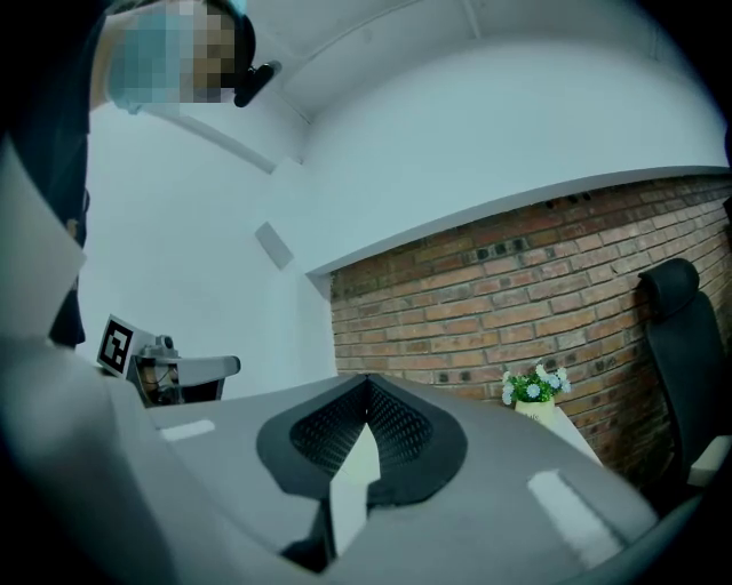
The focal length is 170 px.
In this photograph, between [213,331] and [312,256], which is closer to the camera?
[213,331]

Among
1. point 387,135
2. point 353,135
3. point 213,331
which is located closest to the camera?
point 213,331

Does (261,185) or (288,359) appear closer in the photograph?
(288,359)

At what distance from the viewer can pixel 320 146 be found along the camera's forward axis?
98.8cm

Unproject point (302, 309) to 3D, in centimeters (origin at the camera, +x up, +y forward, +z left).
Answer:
(-8.7, 76.8, 30.6)

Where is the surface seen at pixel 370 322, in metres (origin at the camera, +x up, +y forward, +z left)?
(-0.144, 0.756, -0.005)

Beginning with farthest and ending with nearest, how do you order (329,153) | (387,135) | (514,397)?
(329,153) → (387,135) → (514,397)

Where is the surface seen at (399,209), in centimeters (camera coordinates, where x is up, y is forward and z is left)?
(29.1, 58.6, -11.1)

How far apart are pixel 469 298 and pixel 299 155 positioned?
4.705ft

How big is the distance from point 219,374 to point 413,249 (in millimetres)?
704

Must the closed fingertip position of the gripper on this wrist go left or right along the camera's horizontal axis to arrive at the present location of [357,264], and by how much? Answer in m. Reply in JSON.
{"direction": "left", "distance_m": 0.050}

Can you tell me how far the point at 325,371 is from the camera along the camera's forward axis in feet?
2.53

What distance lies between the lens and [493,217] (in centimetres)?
53.2

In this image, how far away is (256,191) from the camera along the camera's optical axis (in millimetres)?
815

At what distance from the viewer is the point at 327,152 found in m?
0.92

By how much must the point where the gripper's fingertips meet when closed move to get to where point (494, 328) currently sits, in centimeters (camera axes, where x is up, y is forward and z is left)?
(-7.4, 38.7, -42.2)

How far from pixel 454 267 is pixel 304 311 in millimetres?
663

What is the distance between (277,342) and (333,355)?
28.4cm

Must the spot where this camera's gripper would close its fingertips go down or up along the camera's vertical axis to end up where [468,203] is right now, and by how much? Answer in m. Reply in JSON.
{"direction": "up", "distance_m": 0.319}

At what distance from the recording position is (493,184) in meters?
0.42

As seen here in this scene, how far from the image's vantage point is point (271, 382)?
2.236 feet

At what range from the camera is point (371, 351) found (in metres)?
0.73

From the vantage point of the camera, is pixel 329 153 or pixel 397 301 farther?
pixel 329 153

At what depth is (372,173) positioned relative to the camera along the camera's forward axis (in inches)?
26.94

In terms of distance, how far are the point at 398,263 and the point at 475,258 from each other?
304 mm

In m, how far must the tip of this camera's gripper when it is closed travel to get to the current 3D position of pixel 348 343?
0.73

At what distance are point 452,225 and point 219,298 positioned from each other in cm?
95.8
